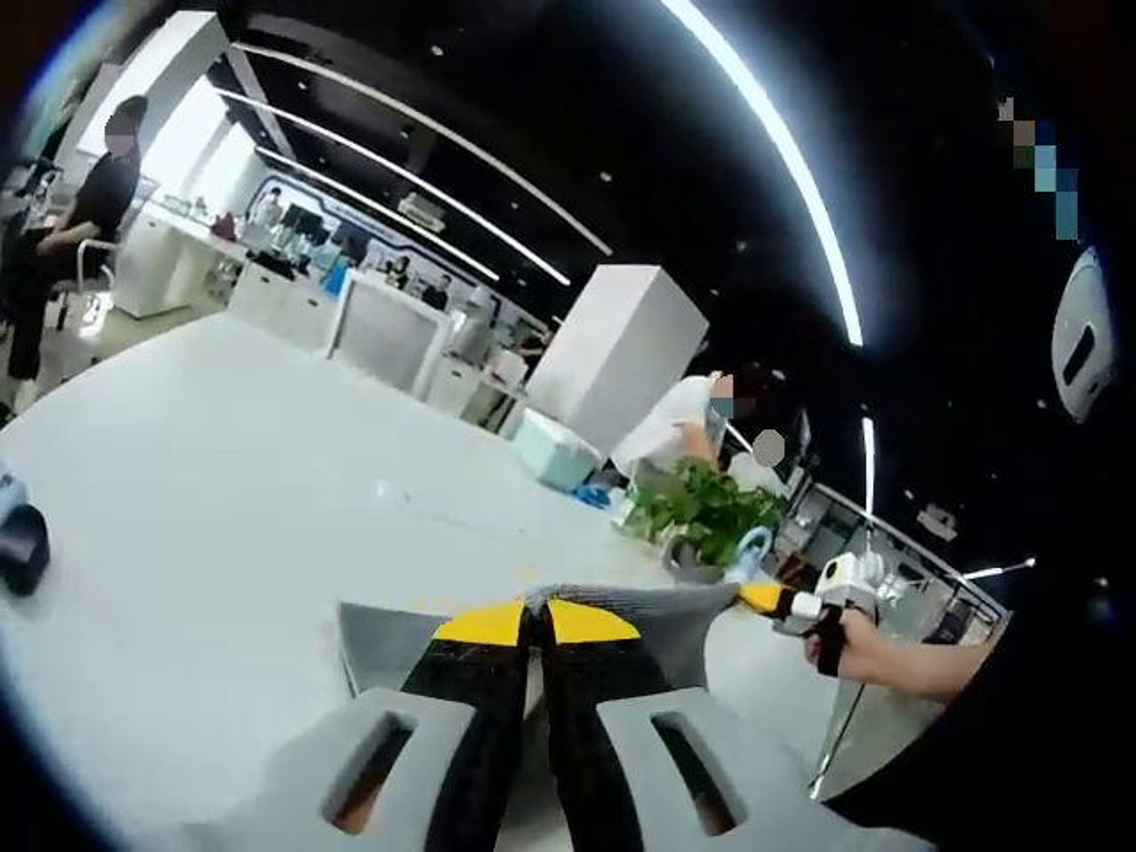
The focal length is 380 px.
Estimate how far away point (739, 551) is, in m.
0.774
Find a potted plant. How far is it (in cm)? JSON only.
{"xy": [707, 515], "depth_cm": 82.6}
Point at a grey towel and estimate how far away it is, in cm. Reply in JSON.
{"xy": [382, 643], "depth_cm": 23.1}
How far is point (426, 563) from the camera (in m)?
0.372
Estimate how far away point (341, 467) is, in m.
0.447
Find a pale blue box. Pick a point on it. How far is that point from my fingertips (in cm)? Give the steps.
Where the fingertips would meet: pixel (541, 575), depth: about 12.4 cm
Pale blue box: pixel (561, 458), depth: about 95.4 cm
Forward = object depth - fingertip depth = 95.4 - 12.4 = 83.0 cm
Right of the fingertips: about 3.4 cm
Down from the fingertips: about 2.1 cm
Total distance = sqrt(forward^2 + right^2 + down^2) = sqrt(83.0^2 + 3.4^2 + 2.1^2) = 83.1 cm
